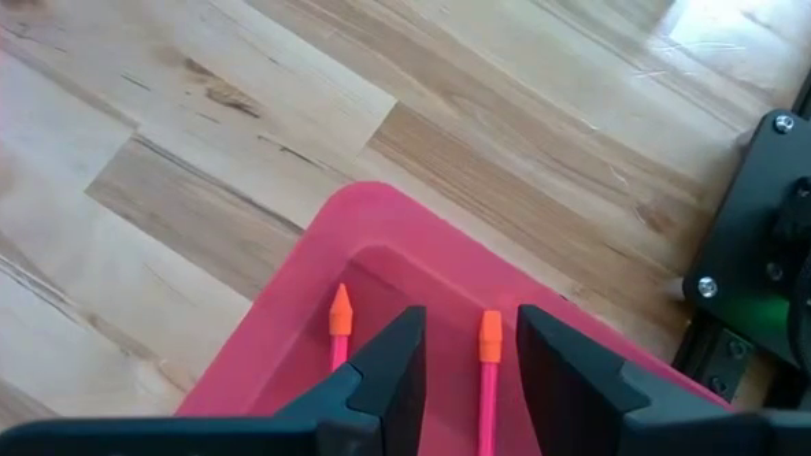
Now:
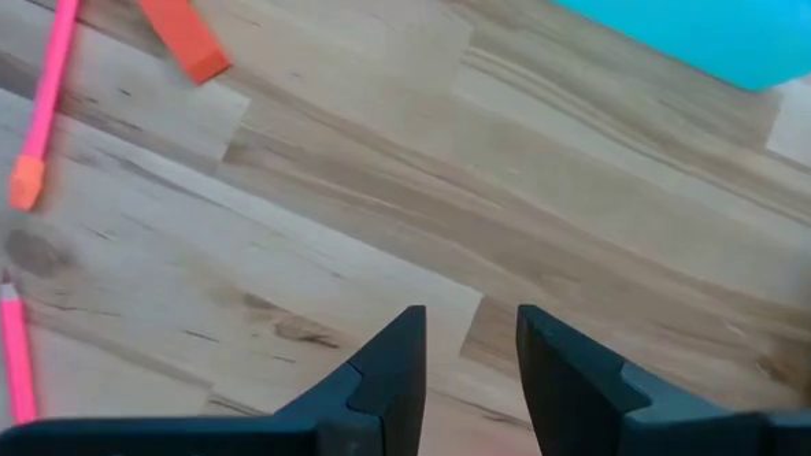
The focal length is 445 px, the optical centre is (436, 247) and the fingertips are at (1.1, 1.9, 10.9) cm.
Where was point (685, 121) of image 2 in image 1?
[601, 1]
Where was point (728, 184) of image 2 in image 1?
[628, 57]
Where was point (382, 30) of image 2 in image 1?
out of view
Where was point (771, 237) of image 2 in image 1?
[664, 109]
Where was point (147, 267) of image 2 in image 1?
[102, 17]
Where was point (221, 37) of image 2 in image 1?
out of view
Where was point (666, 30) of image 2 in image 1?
out of view
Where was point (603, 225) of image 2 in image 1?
[515, 67]
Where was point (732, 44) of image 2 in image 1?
out of view
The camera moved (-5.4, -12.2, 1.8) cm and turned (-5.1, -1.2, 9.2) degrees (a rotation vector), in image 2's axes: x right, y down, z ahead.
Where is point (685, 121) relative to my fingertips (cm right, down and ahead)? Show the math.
Match in image 1: (601, 1)
Lens distortion: small
With the camera's turn undone = (601, 1) rotated by (5.1, 1.2, -9.2) degrees = (574, -82)
Shift in y = -82 − 121 = -203 px
Pixels from centre = -82 − 247 = -329 px
Depth = (focal length × move down − pixels from centre × move ahead) / shift = (445 × (-12.2) − (-329) × 1.8) / (-203) = (-5429 − (-592.2)) / (-203) = -4836.8 / (-203) = 23.8 cm
Right of the camera ≈ 13.5 cm
Down from the camera ≈ -6.9 cm
From the fingertips = (right, down, depth) − fingertips = (13.5, -6.9, 23.8) − (1.1, 1.9, 10.9) = (12.4, -8.8, 12.9) cm
Between the fingers? no
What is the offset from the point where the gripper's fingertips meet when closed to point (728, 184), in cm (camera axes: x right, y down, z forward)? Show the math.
Match in image 1: (628, 57)
Lens distortion: small
With the camera's turn undone = (628, 57) rotated by (5.1, 1.2, -9.2) degrees = (610, -25)
Shift in y = -25 − 184 = -209 px
Pixels from centre = -25 − 247 = -272 px
Depth = (focal length × move down − pixels from centre × move ahead) / shift = (445 × (-12.2) − (-272) × 1.8) / (-209) = (-5429 − (-489.6)) / (-209) = -4939.4 / (-209) = 23.6 cm
Right of the camera ≈ 15.7 cm
Down from the camera ≈ -3.4 cm
From the fingertips = (right, down, depth) − fingertips = (15.7, -3.4, 23.6) − (1.1, 1.9, 10.9) = (14.6, -5.3, 12.7) cm
Between the fingers? no
